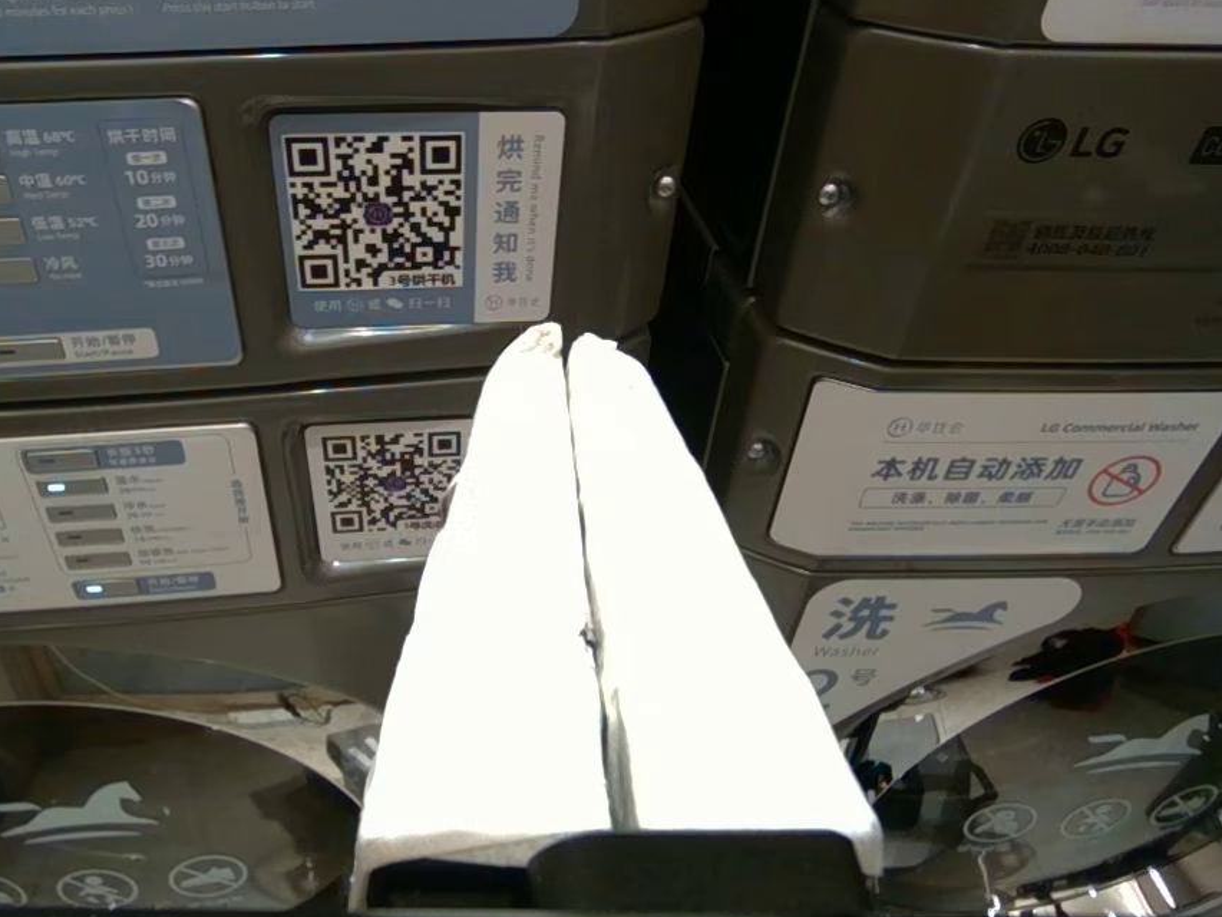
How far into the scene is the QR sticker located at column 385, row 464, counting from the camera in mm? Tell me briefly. About 415 millimetres from the camera.
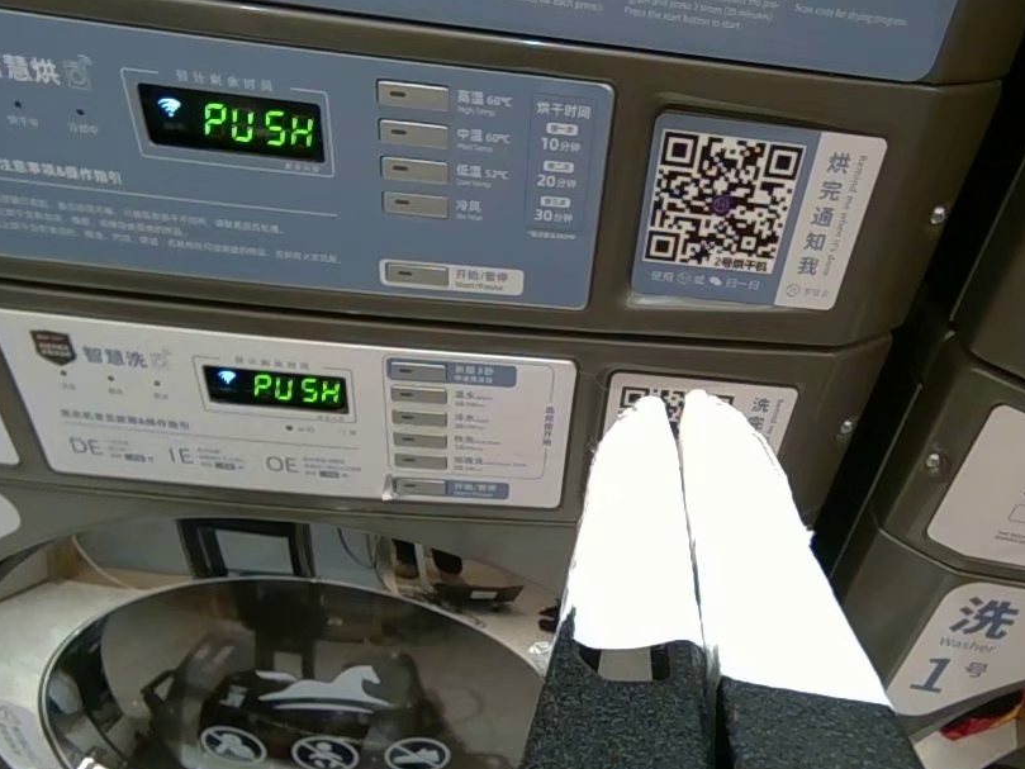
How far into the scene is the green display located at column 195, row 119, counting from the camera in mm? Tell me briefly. About 329 millimetres from the camera.
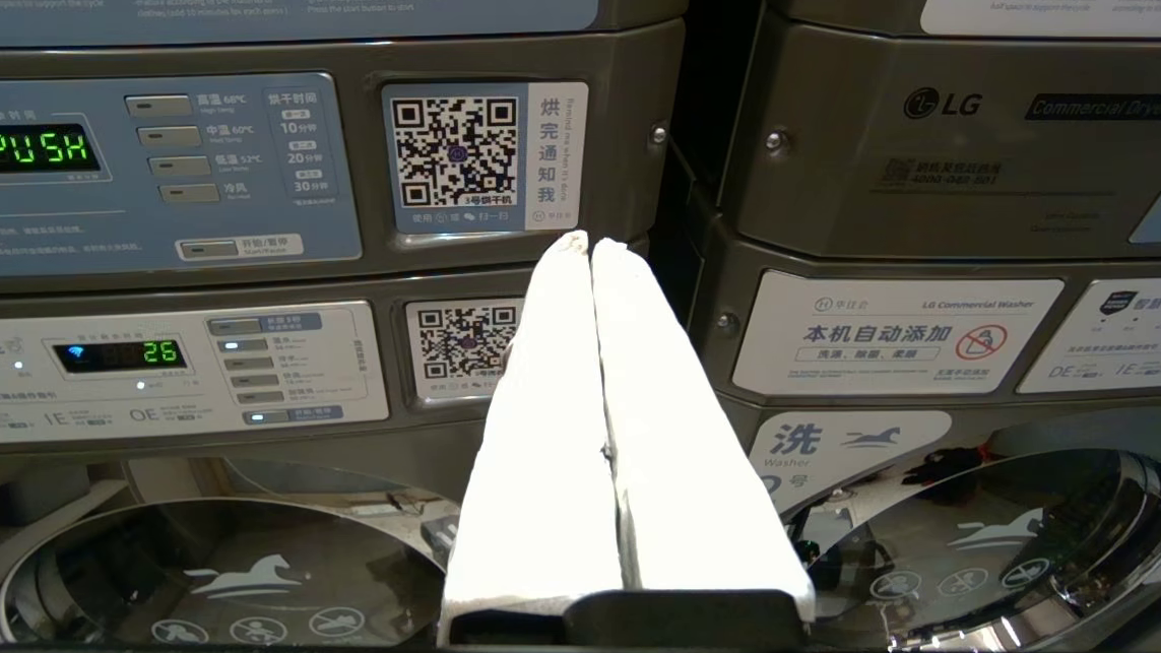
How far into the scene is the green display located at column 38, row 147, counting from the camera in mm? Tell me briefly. About 311 millimetres from the camera.
